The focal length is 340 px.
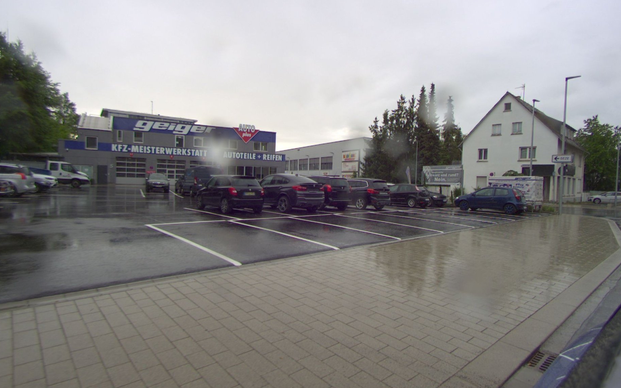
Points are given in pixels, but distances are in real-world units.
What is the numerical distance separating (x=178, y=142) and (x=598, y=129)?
61.0 m

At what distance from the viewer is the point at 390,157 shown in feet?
167

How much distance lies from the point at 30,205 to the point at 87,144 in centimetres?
2919

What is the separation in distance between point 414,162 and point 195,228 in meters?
44.3

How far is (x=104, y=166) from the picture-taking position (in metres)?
39.1

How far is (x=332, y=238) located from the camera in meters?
8.29

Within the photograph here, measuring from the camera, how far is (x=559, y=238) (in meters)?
10.6

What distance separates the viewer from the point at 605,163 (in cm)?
4721

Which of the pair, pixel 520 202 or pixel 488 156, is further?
pixel 488 156

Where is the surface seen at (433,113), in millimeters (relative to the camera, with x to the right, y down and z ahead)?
(16877, -10621, 46628)

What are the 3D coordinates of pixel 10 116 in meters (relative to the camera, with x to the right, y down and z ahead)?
(-30.10, -7.46, 32.74)

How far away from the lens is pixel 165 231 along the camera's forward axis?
26.4ft

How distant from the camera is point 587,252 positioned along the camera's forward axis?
27.6ft

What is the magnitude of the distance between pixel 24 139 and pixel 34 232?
120ft

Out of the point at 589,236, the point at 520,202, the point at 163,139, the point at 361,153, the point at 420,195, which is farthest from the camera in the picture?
the point at 361,153

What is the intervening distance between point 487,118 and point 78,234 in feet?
140

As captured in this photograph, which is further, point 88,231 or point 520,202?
point 520,202

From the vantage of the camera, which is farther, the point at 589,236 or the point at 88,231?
the point at 589,236

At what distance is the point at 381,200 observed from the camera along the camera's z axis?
17270 millimetres

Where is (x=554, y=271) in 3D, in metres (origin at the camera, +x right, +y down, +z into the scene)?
(14.85, 4.55, 21.00)

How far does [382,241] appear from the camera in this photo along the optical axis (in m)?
8.41

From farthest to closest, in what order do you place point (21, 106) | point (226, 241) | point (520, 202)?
point (21, 106) → point (520, 202) → point (226, 241)

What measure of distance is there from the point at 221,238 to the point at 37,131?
4140cm
